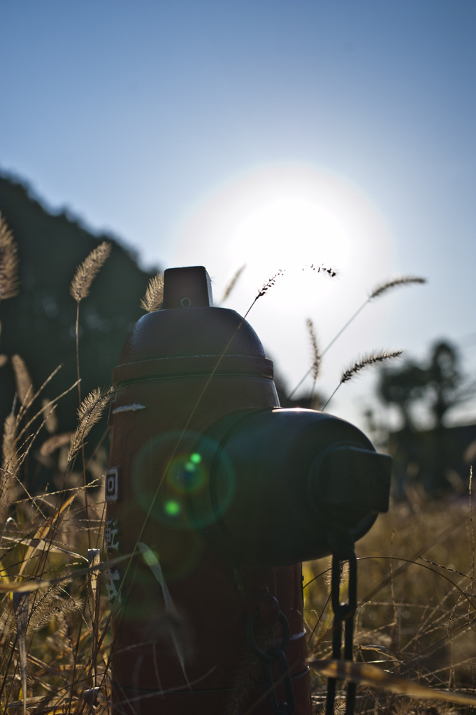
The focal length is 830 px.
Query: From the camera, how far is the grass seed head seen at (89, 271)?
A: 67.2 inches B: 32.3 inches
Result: B
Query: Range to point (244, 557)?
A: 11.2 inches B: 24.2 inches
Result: B
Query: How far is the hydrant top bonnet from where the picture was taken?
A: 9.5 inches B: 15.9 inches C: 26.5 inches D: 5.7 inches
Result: C
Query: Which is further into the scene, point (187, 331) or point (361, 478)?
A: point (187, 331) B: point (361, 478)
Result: A
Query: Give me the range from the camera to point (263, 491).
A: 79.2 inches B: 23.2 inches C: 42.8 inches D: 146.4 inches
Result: B
